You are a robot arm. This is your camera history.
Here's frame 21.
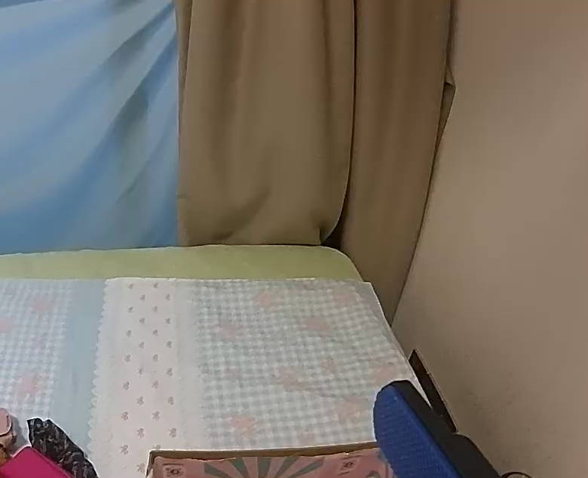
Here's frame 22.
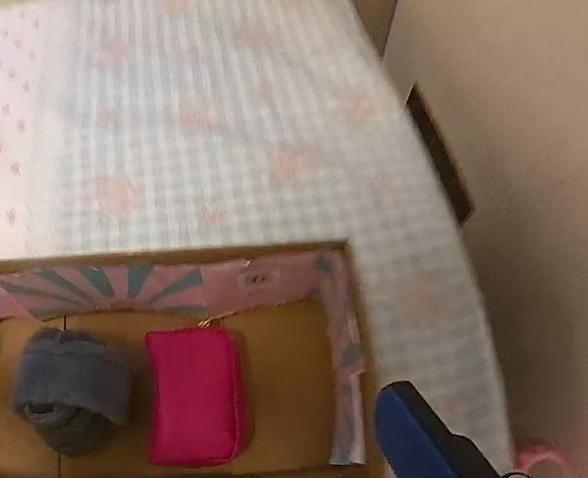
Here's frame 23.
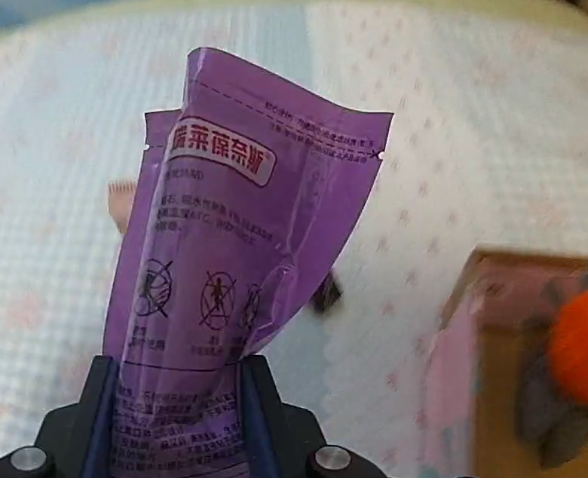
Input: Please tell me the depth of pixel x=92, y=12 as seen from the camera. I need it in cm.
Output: The depth is 66.9 cm.
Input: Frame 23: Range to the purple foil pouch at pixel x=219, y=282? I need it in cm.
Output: The purple foil pouch at pixel x=219, y=282 sits about 11.5 cm away.
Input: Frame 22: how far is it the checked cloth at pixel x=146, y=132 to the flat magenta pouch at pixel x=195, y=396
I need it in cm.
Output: Around 27.2 cm.
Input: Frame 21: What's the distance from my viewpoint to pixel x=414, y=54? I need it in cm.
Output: Roughly 86.9 cm from the viewpoint.
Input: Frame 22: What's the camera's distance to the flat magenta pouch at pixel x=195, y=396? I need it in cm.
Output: Maybe 30.6 cm.
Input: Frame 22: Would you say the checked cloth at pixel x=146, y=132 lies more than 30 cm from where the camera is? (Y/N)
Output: Y
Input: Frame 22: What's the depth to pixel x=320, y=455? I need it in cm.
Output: It's roughly 32.5 cm from the lens.
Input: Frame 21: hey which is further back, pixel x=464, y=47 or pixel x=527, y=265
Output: Pixel x=464, y=47 is the more distant one.
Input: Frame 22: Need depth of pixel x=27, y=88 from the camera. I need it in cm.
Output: Roughly 46.2 cm from the viewpoint.
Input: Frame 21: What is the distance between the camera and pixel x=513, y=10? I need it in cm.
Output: It's roughly 68.4 cm from the lens.
